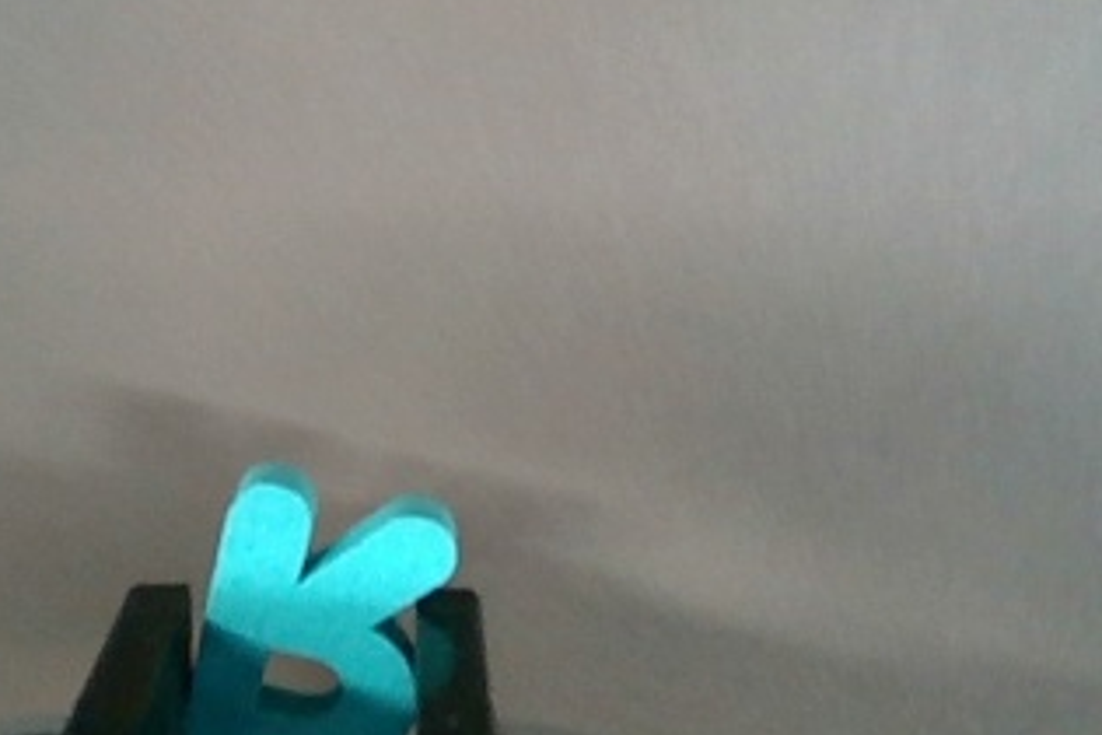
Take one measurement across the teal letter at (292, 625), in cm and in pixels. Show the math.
Real size ≈ 2.2 cm
Edge pixels: (209, 605), (406, 654)
Apparent size = √((406 - 209)² + (654 - 605)²) = 203 px
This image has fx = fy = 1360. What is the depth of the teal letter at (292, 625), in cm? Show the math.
Depth = focal length · real size / apparent size = 1360 · 2.2 / 203 = 14.7 cm
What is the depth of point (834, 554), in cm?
19.1
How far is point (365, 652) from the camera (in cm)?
14.6
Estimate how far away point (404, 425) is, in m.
0.190
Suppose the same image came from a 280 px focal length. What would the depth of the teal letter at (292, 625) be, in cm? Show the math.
Depth = focal length · real size / apparent size = 280 · 2.2 / 203 = 3.0 cm
